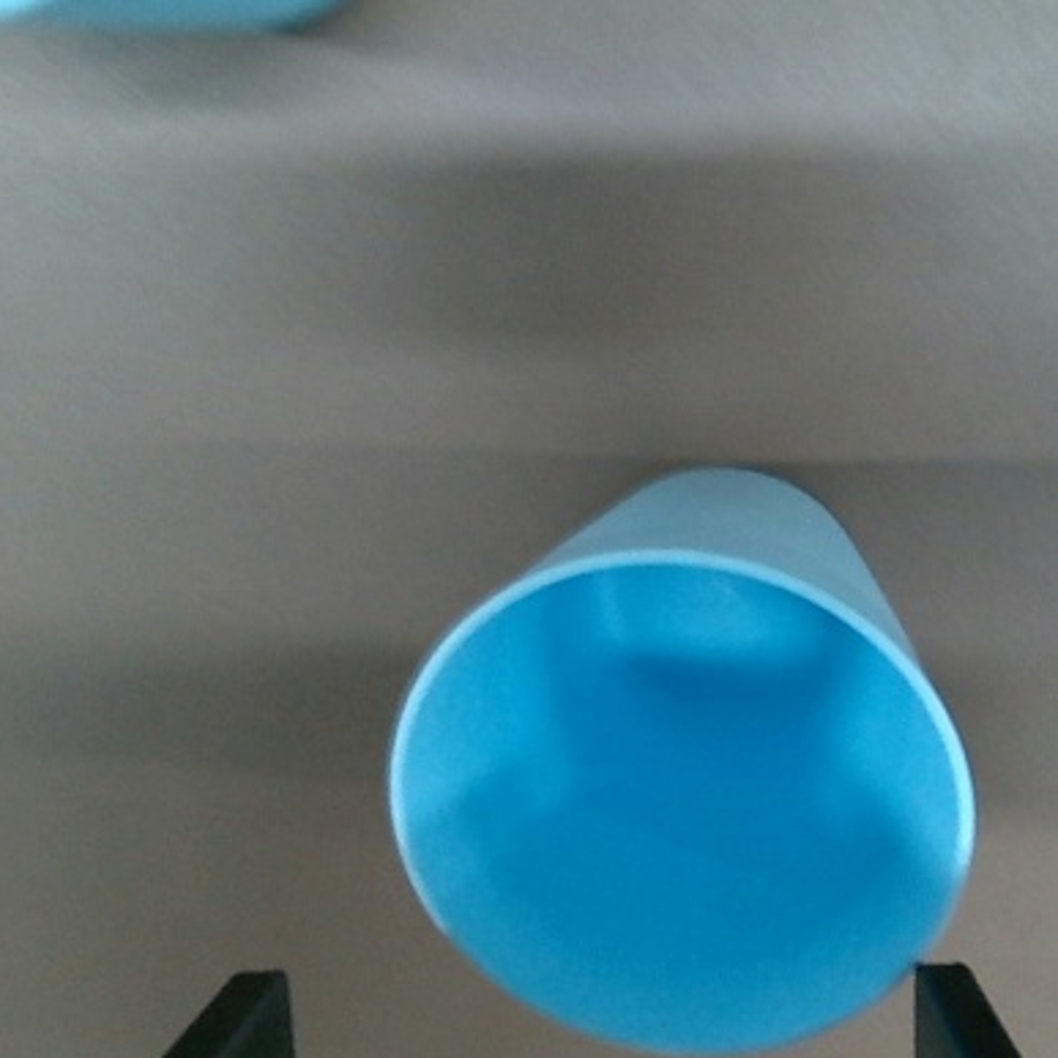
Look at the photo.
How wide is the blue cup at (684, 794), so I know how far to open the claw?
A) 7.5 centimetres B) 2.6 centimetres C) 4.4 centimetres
A

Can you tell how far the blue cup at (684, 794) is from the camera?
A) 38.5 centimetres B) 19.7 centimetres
B

